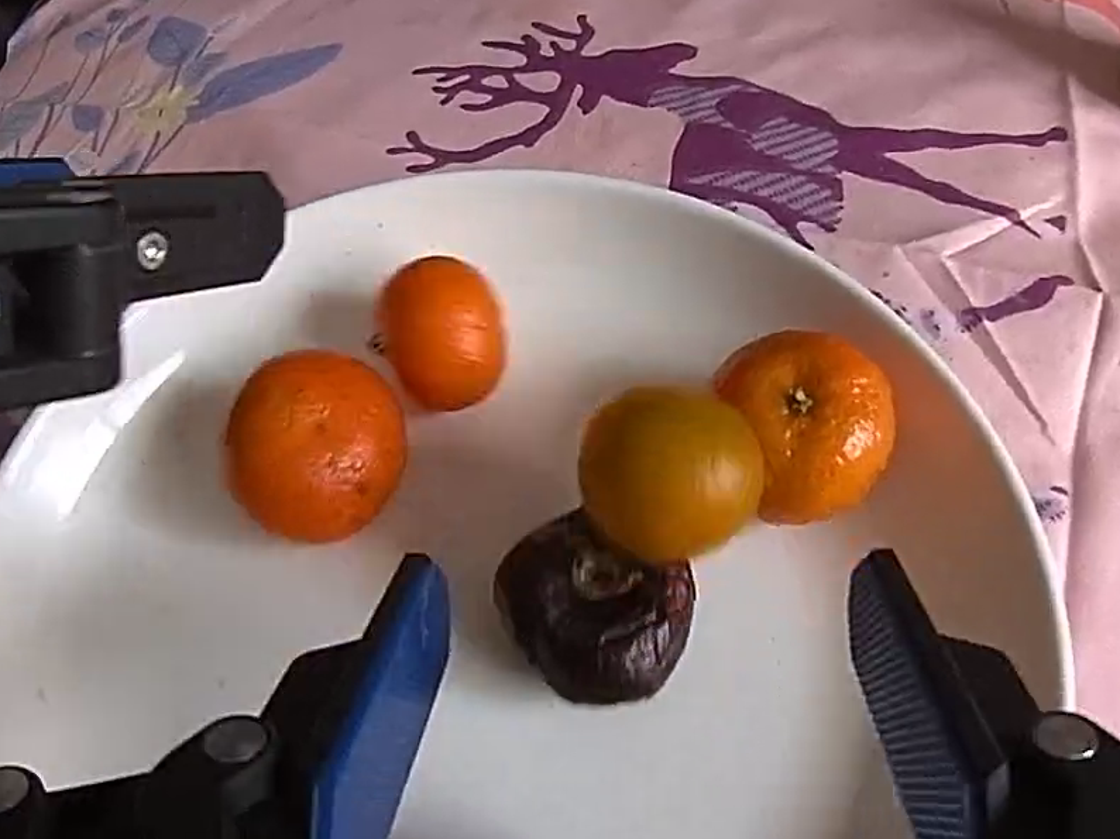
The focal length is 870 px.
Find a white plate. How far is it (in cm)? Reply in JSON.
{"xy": [122, 611], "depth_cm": 18.2}
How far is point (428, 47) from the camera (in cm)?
32.6
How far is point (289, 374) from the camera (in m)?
0.180
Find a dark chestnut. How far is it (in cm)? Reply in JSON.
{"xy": [593, 616], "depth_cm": 16.9}
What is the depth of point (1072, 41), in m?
0.341
